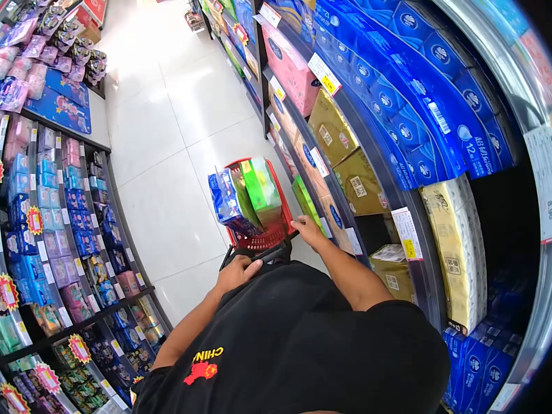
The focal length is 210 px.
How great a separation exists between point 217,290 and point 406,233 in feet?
1.423

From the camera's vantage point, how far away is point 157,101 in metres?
1.357

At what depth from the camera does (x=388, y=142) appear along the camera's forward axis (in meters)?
0.295

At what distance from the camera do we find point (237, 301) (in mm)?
369

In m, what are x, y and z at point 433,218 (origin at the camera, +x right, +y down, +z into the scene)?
(0.274, 0.020, 0.294)

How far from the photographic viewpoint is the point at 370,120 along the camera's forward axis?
0.309 m

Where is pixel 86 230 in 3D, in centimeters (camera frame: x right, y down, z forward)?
(-109.0, 14.4, 86.9)

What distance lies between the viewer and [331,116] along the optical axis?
437mm

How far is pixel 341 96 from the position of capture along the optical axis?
34.5 cm

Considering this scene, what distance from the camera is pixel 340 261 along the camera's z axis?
478 millimetres

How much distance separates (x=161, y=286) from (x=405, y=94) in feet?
6.260

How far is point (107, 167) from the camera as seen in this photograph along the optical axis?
1.317 metres

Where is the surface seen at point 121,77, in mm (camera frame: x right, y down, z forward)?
(-1516, -1320, 1411)

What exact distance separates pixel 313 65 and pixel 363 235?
0.736 m

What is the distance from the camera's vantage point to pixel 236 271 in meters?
0.511

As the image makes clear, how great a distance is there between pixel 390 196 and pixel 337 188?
0.294 m
